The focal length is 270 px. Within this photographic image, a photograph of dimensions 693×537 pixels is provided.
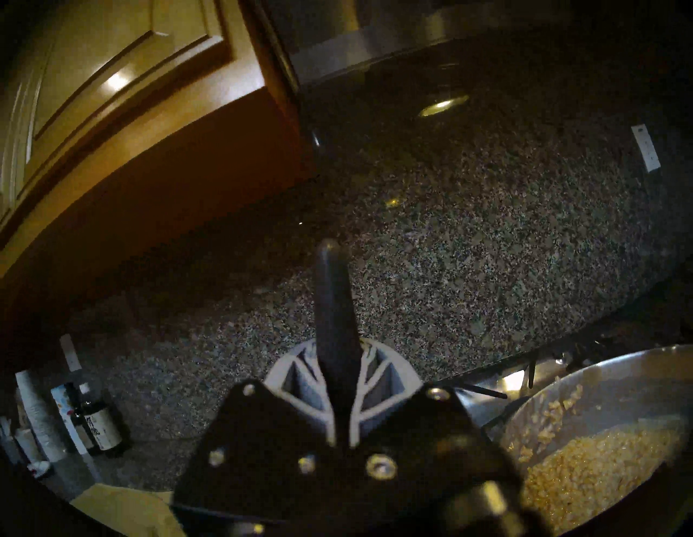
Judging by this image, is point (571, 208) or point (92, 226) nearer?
point (92, 226)

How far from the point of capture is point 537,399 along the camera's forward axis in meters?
0.17

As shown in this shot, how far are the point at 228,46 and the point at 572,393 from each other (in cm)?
43.8

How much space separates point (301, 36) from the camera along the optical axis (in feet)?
1.32

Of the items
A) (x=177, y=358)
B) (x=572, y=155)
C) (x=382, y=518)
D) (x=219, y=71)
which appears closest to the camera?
(x=382, y=518)

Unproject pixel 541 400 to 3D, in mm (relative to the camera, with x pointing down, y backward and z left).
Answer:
(98, -166, -145)

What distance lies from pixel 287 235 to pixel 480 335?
42.4cm

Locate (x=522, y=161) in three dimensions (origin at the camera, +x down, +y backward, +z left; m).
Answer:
(-0.201, -0.460, -0.347)

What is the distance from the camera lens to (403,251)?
49.6 centimetres

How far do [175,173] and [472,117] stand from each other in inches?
20.29

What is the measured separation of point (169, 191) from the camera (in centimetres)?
35.3

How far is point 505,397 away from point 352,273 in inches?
12.72

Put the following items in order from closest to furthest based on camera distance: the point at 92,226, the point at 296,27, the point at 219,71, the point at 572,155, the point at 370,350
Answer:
the point at 370,350 < the point at 219,71 < the point at 92,226 < the point at 296,27 < the point at 572,155

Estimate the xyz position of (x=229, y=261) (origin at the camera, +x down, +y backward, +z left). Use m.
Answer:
(-0.011, -0.536, 0.234)

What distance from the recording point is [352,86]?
48.8cm

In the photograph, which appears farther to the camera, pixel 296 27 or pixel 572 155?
pixel 572 155

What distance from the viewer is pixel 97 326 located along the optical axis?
0.59m

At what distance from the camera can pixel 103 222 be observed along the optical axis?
1.118ft

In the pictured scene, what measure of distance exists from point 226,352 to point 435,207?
52.1cm

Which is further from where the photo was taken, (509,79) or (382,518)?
(509,79)

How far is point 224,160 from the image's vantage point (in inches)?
13.27

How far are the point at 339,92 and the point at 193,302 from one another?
1.743ft

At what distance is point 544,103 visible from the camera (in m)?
0.45
